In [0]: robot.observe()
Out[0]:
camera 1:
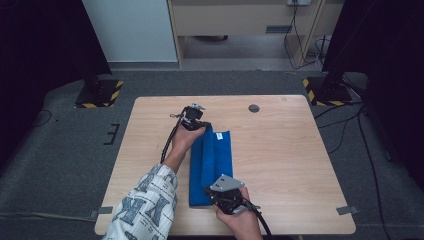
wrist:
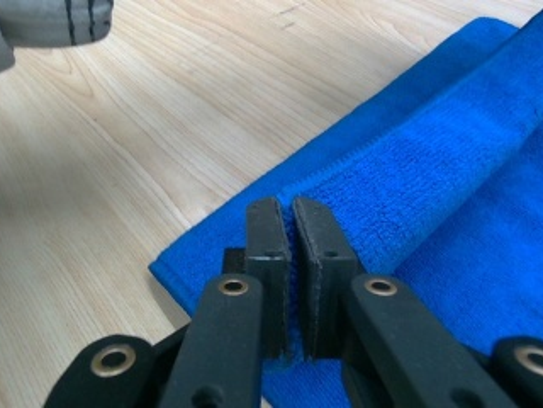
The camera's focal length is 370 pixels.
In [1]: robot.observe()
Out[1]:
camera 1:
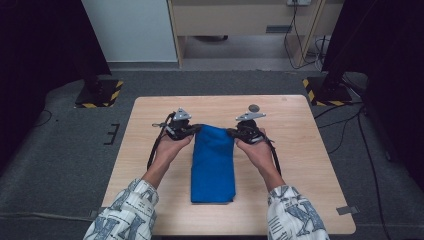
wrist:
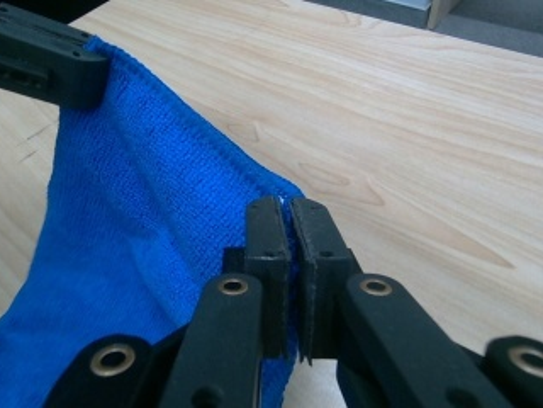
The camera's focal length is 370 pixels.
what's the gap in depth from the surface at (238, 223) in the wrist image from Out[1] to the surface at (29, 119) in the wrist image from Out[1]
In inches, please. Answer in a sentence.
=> The depth gap between the surface at (238, 223) in the wrist image from Out[1] and the farther surface at (29, 119) in the wrist image from Out[1] is 7.8 in.
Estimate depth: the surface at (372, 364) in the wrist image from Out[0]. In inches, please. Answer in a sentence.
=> The z-distance from the camera to the surface at (372, 364) in the wrist image from Out[0] is 2.5 in.
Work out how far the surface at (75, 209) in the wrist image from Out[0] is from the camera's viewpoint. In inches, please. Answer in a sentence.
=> The z-distance from the camera to the surface at (75, 209) in the wrist image from Out[0] is 8.0 in.
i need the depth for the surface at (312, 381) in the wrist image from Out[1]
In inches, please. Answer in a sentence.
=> The surface at (312, 381) in the wrist image from Out[1] appears at a camera distance of 6.7 in.
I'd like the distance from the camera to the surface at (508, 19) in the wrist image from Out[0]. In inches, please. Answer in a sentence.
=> The camera is separated from the surface at (508, 19) in the wrist image from Out[0] by 12.8 in.
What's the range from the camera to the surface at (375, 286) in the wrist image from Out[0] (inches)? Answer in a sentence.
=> Seen from the camera, the surface at (375, 286) in the wrist image from Out[0] lies at a depth of 2.9 in.
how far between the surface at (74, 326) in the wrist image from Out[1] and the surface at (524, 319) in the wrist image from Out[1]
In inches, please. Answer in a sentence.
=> The distance separating the surface at (74, 326) in the wrist image from Out[1] and the surface at (524, 319) in the wrist image from Out[1] is roughly 8.8 in.
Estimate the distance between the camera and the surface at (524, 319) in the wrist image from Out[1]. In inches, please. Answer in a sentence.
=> The distance from the camera to the surface at (524, 319) in the wrist image from Out[1] is 7.1 in.
